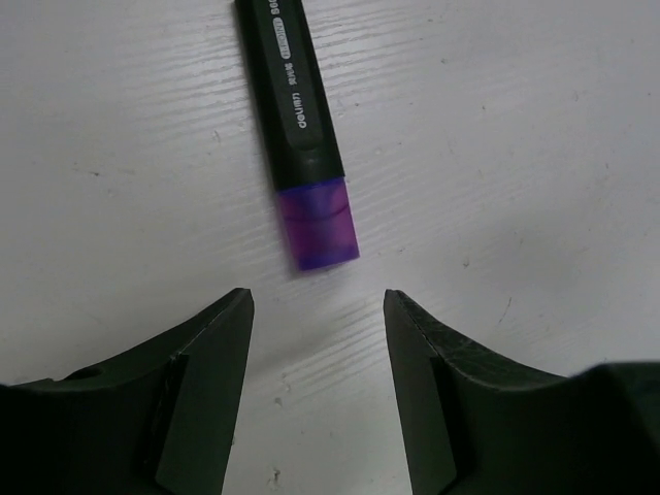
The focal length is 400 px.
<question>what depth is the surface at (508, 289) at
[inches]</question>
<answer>About 7.8 in</answer>
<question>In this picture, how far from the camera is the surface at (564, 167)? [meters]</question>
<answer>About 0.200 m</answer>
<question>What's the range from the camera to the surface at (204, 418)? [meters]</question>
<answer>About 0.096 m</answer>
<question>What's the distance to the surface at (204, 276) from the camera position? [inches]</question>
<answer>About 6.1 in</answer>
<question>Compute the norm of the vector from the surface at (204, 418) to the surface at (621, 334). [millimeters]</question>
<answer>About 233 mm</answer>
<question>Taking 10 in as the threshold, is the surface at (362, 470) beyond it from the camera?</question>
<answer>No</answer>
